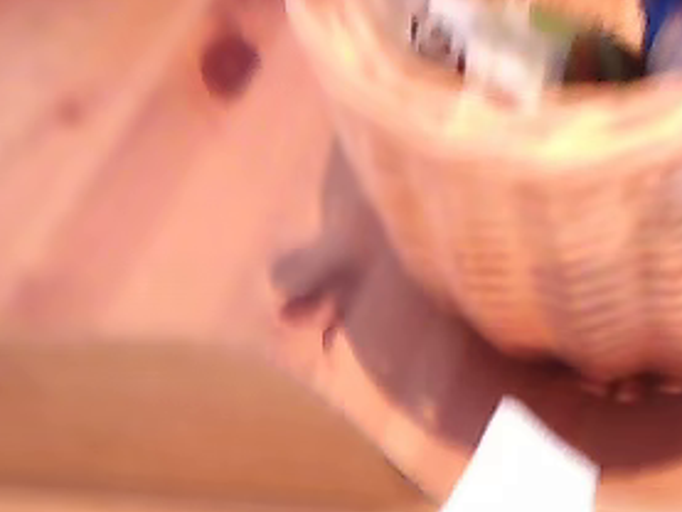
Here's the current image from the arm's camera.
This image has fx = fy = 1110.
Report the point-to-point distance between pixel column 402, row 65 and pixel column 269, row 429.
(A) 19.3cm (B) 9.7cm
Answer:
(B)
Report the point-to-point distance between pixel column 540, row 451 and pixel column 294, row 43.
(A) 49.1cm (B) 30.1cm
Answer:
(B)
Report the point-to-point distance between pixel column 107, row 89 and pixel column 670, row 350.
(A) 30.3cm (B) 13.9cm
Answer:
(A)
